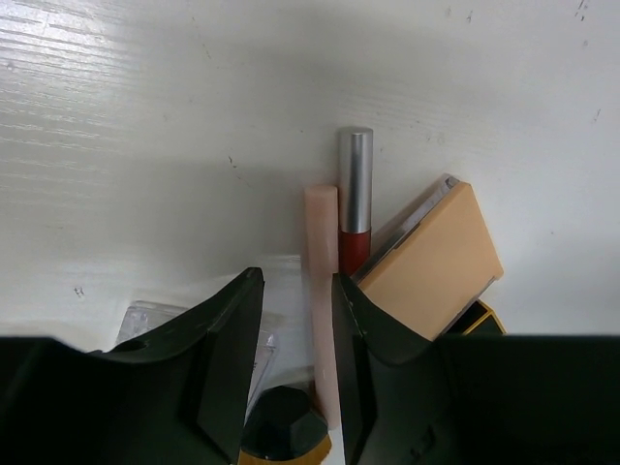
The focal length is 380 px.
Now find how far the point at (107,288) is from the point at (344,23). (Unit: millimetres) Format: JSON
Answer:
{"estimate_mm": 129}
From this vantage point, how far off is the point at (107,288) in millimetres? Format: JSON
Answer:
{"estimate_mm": 141}
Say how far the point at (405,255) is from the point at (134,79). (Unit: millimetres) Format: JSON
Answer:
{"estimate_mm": 119}
